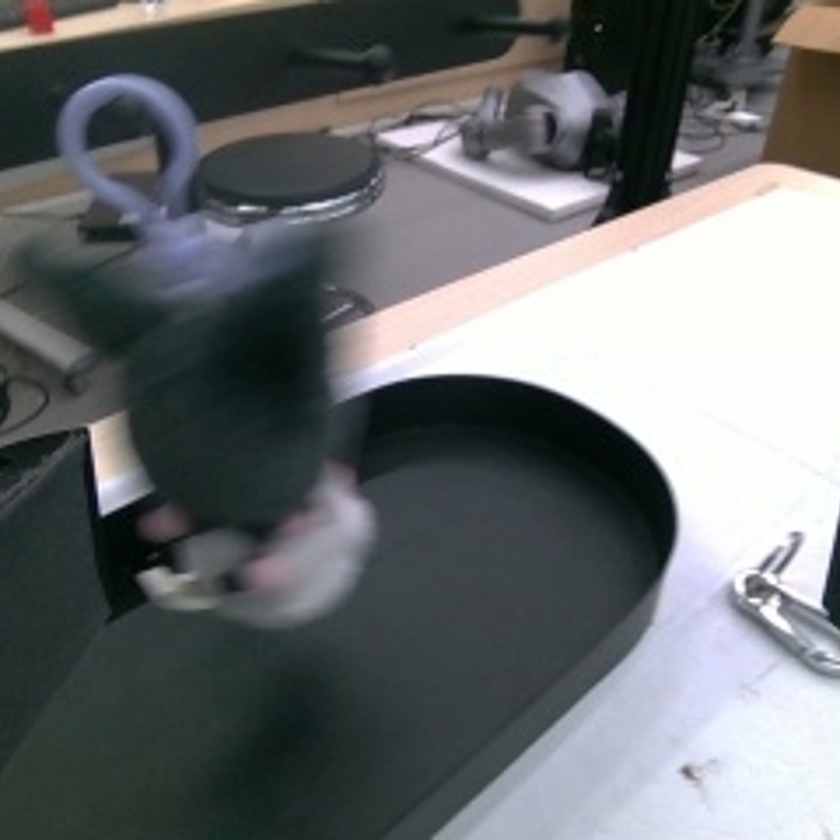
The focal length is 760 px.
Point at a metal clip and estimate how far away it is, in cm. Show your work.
Location: (792, 617)
Endpoints: (763, 560), (817, 669)
Apparent span = √((817 - 763)² + (669 - 560)²) = 122 px
Real span ≈ 4.7 cm
Distance from the camera = focal length × real span / apparent span = 760 × 4.7 / 122 = 29.3 cm
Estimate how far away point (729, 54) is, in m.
3.25
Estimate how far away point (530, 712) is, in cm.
22.1
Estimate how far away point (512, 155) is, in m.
2.43
